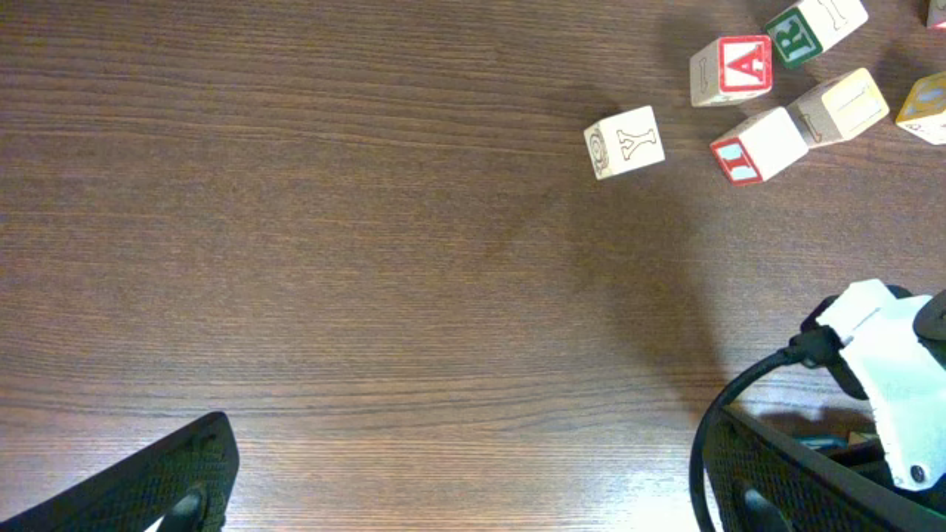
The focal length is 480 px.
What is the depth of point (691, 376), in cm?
30.2
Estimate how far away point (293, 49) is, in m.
0.272
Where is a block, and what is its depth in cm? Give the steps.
Pixel: (625, 147)
Opposite edges: (590, 152), (658, 132)
Span in pixels = √((658 - 590)² + (152 - 132)²) = 71 px
True span ≈ 3.7 cm
Distance from the camera = focal length · true span / span in pixels = 480 · 3.7 / 71 = 25.0 cm
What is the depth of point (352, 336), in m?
0.286
